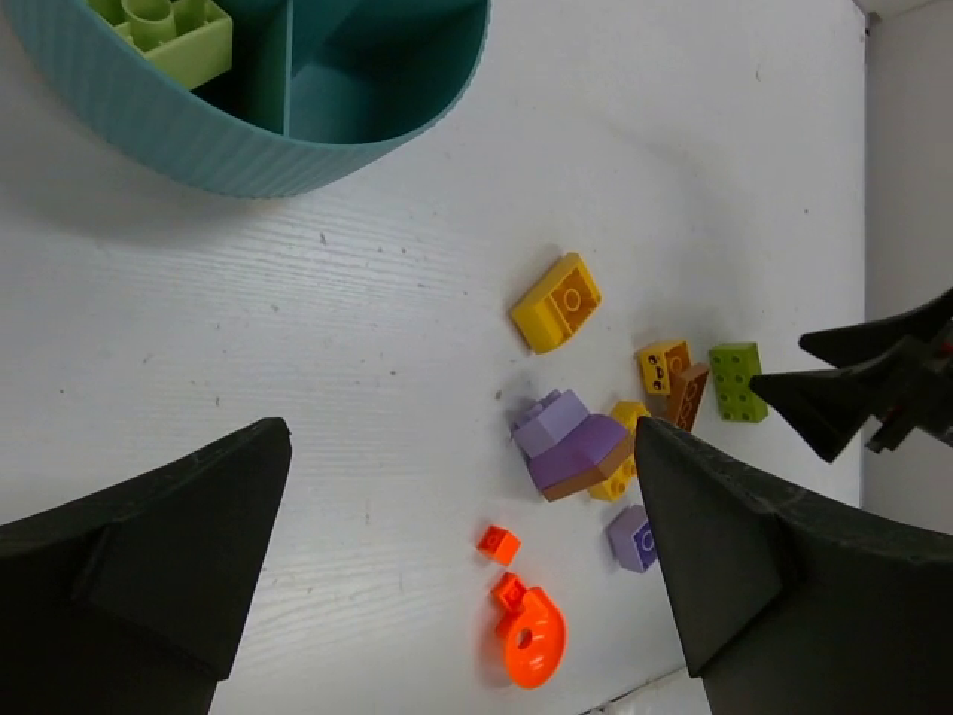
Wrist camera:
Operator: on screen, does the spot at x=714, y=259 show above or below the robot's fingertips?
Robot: above
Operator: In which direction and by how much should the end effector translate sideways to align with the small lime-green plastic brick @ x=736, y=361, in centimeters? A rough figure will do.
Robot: right: 21 centimeters
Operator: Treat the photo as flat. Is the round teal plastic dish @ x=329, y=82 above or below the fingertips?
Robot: above
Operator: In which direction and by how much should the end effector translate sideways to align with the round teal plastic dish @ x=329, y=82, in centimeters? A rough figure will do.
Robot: left: 6 centimeters
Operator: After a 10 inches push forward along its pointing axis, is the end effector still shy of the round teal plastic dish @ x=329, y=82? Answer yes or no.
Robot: no
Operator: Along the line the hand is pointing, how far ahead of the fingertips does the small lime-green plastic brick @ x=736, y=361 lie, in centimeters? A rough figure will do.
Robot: 21 centimeters
